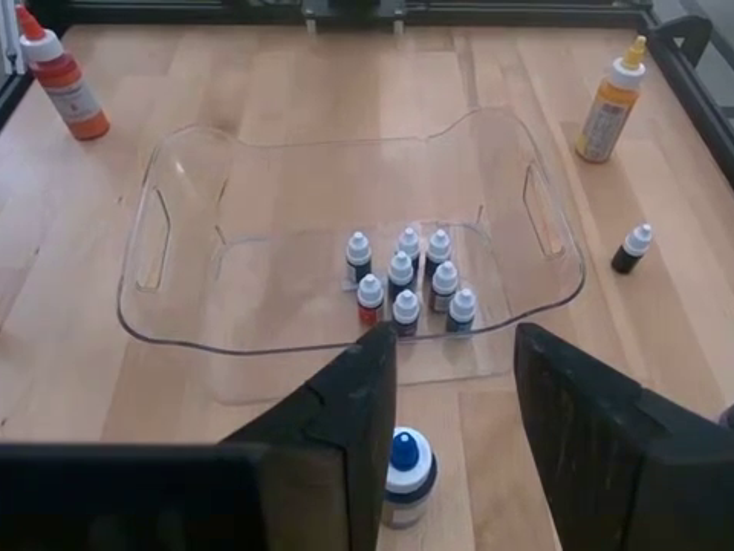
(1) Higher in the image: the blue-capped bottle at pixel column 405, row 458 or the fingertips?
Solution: the fingertips
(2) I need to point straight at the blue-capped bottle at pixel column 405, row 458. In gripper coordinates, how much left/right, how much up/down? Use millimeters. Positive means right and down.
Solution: [-11, 104]
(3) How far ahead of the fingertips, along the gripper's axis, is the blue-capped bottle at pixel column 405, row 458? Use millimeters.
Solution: 91
